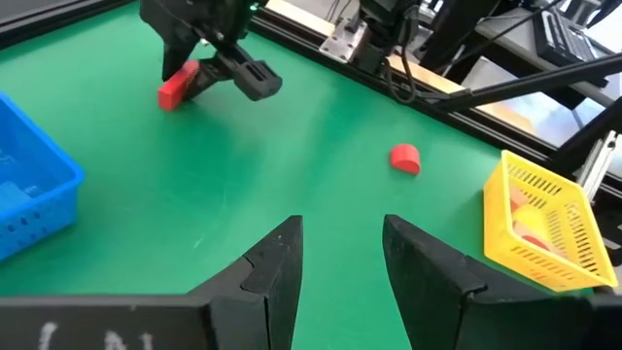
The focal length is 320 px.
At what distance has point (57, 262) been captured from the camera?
0.223 metres

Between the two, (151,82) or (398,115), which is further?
(398,115)

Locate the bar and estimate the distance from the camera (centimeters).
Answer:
[177, 87], 34.3 centimeters

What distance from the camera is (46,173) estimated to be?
234 millimetres

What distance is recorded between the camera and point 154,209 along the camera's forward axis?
0.889 ft

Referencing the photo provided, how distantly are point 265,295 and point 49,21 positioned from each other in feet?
1.576

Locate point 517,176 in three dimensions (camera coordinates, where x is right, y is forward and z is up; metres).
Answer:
(0.272, 0.417, 0.002)

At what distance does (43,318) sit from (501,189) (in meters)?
0.410

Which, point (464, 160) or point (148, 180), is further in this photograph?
point (464, 160)

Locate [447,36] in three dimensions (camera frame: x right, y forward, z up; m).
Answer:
(0.342, 0.798, 0.362)

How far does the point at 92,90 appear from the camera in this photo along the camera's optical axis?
13.18 inches

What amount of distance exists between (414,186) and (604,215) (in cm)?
40.1

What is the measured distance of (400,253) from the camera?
88 mm

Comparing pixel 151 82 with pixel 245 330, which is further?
pixel 151 82

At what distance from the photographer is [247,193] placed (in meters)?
0.311

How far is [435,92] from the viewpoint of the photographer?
1.710 ft

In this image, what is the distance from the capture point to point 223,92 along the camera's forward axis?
0.396 metres

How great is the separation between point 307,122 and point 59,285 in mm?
296
